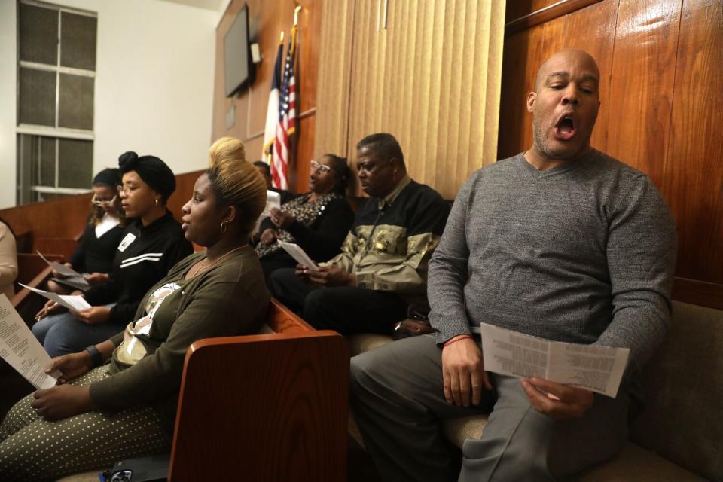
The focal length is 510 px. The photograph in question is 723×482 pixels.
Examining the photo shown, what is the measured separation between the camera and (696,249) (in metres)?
1.50

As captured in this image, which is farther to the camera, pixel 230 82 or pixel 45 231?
pixel 230 82

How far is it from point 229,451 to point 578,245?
39.7 inches

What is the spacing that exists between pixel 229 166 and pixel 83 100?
733 cm

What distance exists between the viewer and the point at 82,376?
1.59 meters

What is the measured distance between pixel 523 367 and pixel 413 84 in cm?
210

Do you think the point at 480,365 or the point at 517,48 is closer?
the point at 480,365

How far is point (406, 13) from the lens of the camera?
287cm

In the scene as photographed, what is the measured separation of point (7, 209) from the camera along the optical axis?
4.73 meters

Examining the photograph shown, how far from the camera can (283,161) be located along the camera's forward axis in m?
4.45

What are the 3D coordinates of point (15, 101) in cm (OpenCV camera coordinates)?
(-487, -197, 712)

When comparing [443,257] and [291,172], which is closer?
[443,257]

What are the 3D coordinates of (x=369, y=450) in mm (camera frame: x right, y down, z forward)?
(24, 624, 1507)

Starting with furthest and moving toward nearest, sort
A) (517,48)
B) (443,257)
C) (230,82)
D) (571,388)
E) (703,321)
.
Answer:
(230,82), (517,48), (443,257), (703,321), (571,388)

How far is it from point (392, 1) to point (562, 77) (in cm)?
188

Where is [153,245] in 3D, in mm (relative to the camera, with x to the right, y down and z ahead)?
(-891, 18, 2166)

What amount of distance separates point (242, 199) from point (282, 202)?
2.10 meters

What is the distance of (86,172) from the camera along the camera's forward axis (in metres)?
7.64

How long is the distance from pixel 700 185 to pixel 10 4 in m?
8.67

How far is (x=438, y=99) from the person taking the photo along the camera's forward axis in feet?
8.55

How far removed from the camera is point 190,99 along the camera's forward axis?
809 centimetres

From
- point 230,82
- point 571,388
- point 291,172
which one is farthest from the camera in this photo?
point 230,82

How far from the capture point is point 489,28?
2.25 meters
